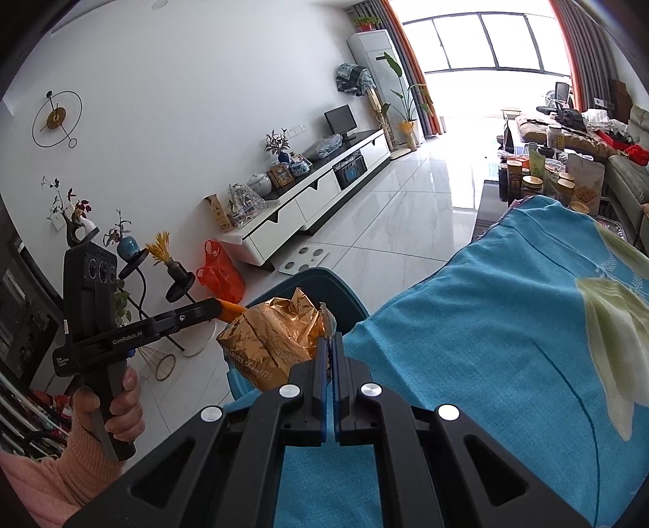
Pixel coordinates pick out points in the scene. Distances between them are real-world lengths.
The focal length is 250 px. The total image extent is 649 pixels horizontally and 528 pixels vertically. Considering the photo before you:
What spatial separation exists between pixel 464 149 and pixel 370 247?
204.3 cm

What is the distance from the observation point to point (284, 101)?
1.814m

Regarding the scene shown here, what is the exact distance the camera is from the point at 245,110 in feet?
5.192

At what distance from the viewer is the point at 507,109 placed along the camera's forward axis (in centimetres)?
268.3

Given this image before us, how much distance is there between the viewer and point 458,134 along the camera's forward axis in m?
2.758

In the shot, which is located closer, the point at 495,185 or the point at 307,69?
the point at 495,185

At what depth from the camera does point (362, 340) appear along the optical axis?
204 mm

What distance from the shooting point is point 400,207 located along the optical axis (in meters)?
1.788

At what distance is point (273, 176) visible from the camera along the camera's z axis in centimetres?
178.0

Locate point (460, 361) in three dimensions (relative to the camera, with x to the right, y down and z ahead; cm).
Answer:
(9.9, 5.9, 15.8)

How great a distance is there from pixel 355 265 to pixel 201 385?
3.777ft

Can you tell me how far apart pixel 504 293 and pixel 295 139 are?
7.544 ft

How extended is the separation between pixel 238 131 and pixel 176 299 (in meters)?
1.335

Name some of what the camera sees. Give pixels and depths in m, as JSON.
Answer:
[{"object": "gold wrapper", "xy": [276, 340], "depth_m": 0.141}]

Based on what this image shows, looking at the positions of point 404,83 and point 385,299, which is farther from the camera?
point 404,83

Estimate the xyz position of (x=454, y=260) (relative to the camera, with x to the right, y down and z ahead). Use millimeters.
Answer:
(132, -22, 233)

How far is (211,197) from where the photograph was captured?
59.96 inches

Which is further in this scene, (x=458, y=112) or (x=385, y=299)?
(x=458, y=112)
